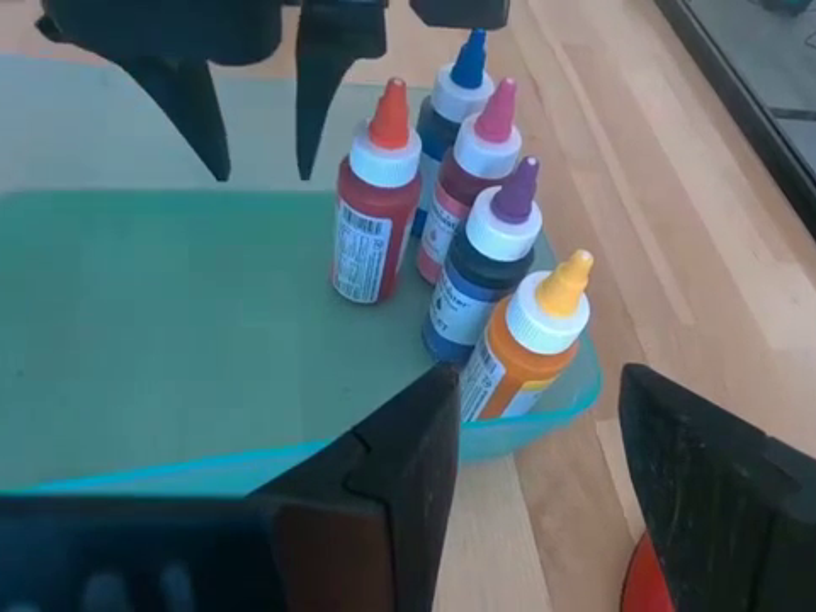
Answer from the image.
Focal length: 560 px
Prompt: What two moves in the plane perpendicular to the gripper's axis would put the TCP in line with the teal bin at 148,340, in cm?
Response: left: 16 and down: 4

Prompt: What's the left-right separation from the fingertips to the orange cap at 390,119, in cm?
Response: left: 5

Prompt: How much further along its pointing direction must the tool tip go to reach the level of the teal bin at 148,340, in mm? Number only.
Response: 127

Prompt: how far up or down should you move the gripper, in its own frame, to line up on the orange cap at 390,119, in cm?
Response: up: 5

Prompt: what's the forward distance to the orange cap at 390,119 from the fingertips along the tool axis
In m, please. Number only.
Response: 0.12

